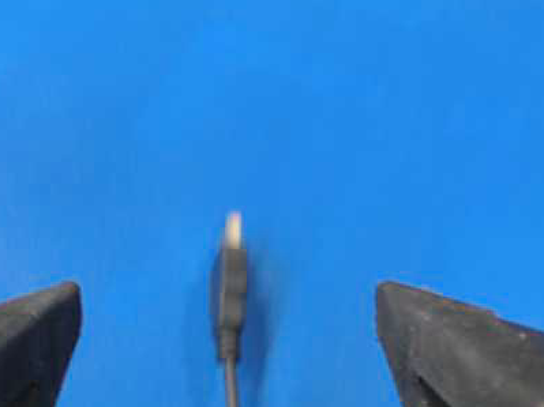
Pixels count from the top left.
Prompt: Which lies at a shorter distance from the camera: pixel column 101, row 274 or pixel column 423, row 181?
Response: pixel column 101, row 274

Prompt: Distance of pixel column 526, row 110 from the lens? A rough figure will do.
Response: 33 centimetres

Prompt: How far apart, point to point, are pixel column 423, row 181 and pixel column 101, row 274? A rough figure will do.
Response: 11 centimetres

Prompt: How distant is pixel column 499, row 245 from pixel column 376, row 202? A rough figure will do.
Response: 4 centimetres

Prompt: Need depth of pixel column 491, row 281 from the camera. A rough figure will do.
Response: 27 centimetres

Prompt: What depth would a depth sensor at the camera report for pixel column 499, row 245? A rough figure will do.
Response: 28 centimetres

